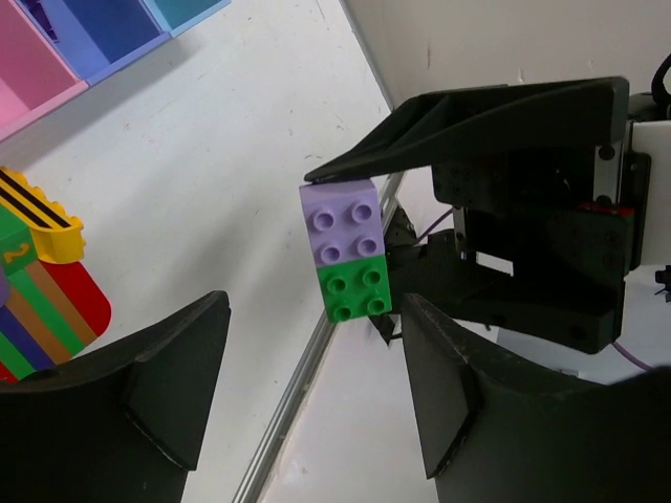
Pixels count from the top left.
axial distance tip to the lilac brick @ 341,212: 4.0 cm
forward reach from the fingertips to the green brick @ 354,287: 2.7 cm
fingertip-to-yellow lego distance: 17.8 cm
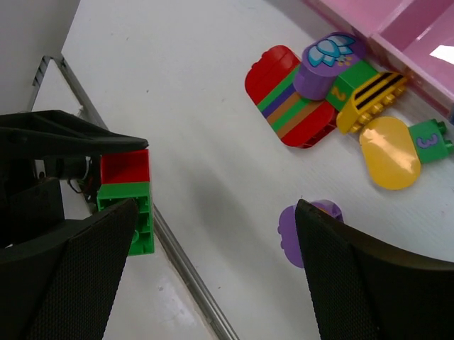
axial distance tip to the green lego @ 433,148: 7.2 cm
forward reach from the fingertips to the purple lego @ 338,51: 15.5 cm
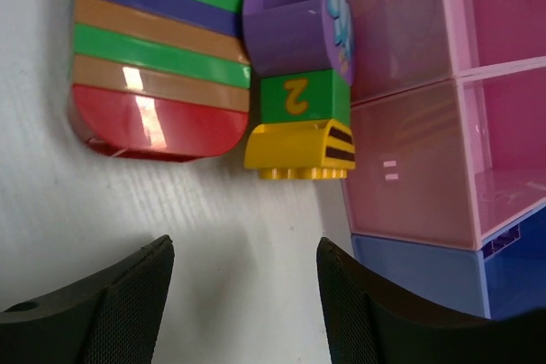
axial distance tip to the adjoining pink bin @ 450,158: 3.0 cm
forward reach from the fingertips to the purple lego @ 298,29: 4.9 cm
